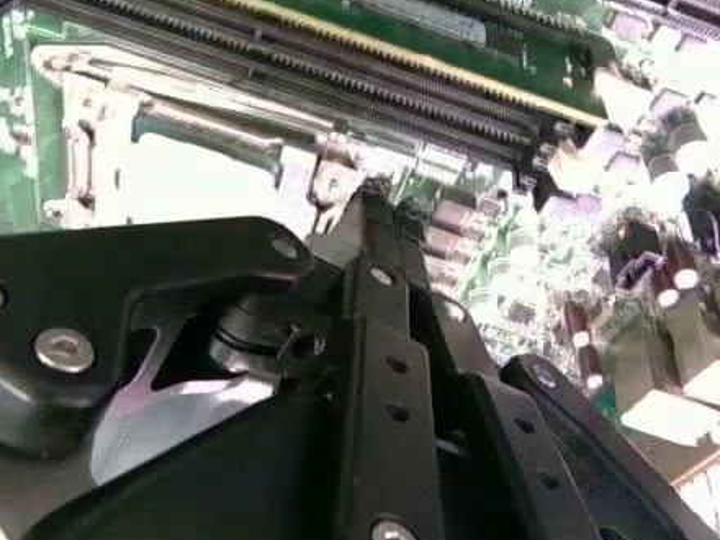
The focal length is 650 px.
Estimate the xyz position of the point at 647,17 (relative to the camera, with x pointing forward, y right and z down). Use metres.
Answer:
(0.141, 0.061, -0.054)

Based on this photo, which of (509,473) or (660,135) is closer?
(509,473)

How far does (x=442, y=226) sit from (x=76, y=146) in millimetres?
106

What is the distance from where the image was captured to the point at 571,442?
0.108m

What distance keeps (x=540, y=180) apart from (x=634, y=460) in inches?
2.93

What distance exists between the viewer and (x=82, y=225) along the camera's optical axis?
20.2cm

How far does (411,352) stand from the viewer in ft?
0.315

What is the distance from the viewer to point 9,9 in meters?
0.149

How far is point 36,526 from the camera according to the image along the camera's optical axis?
2.25 inches

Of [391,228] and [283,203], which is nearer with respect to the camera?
[391,228]

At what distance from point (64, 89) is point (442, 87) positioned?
0.098m

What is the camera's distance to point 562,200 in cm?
15.6

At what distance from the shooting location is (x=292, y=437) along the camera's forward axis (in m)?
0.080

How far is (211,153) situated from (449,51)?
7.6cm

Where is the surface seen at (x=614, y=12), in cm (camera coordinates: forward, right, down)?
(14.1, 5.4, -5.5)

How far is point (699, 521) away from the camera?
9.6 cm

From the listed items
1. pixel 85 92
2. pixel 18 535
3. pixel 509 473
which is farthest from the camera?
pixel 85 92

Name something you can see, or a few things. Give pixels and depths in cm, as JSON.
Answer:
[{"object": "cover", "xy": [84, 113], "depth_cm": 17.1}]
